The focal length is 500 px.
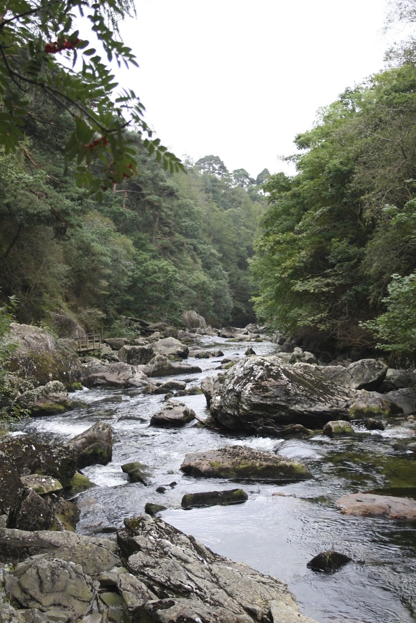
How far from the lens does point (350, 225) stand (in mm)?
21087

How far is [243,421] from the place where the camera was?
11.6m

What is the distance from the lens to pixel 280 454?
9.84 metres

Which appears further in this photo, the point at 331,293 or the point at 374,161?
the point at 331,293

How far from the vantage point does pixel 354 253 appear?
19.4 metres

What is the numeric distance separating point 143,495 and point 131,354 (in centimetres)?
1659

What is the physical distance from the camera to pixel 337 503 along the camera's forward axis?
7.25 metres

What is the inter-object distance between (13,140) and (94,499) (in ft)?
22.0

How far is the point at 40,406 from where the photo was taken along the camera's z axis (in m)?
13.6

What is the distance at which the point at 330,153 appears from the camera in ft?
73.1

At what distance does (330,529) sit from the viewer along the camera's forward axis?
647 cm

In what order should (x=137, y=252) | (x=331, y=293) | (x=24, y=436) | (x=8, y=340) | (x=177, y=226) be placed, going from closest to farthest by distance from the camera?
(x=8, y=340) < (x=24, y=436) < (x=331, y=293) < (x=137, y=252) < (x=177, y=226)

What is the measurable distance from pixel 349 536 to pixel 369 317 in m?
14.3

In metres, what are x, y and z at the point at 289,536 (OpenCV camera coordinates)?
(1.03, 2.85, 6.40)

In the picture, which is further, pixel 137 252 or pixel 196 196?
pixel 196 196

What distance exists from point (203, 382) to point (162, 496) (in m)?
7.13

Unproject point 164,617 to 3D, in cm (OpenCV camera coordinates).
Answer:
(-31, 222, 365)

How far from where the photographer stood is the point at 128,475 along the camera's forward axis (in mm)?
8714

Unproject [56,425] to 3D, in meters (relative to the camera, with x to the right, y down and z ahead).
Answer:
(-3.77, 2.84, 12.40)

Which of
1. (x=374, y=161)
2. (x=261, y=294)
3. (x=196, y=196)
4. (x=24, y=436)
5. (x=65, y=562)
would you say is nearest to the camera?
(x=65, y=562)

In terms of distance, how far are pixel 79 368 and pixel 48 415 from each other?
4.91 m

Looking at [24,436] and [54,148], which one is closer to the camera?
[24,436]

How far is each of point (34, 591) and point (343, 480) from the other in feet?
18.5
